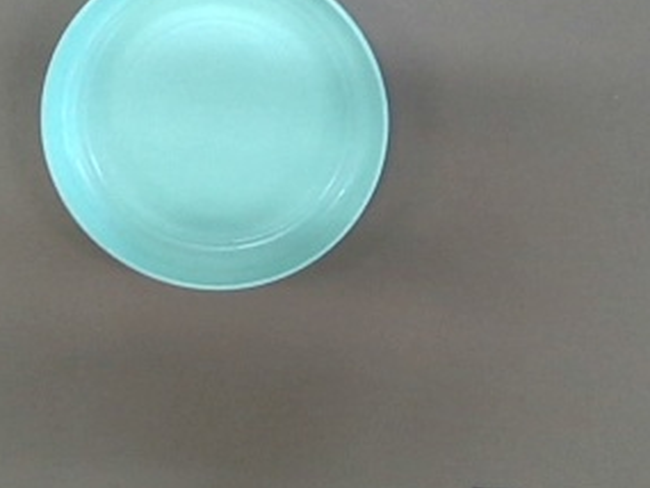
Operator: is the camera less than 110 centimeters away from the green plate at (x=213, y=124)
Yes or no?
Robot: Yes.
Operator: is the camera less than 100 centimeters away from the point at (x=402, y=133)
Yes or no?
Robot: Yes.
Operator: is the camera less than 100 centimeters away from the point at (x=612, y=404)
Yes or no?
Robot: Yes.
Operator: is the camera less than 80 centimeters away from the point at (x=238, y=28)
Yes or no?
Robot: Yes.
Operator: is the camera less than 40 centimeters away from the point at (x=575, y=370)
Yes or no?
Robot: No.
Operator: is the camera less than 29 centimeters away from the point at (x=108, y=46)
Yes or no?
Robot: No.
